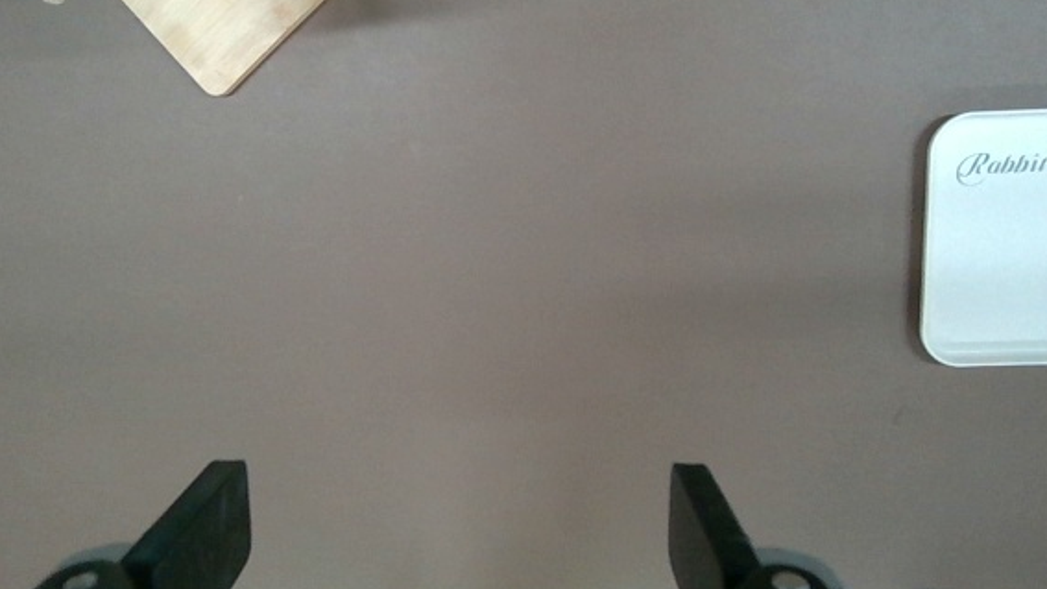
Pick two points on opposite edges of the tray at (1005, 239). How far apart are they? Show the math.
Actual size ≈ 22.2 cm
Opposite edges: (1003, 111), (1003, 366)
Size in the image = 366 − 111 = 255 px
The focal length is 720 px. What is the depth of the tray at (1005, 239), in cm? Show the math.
Depth = focal length × actual size ÷ size in the image = 720 × 22.2 ÷ 255 = 62.7 cm
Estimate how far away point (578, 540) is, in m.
0.677
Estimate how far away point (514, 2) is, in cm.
60.8
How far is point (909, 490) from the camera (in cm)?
65.3
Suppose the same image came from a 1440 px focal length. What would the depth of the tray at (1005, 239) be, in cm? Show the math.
Depth = focal length × actual size ÷ size in the image = 1440 × 22.2 ÷ 255 = 125.4 cm
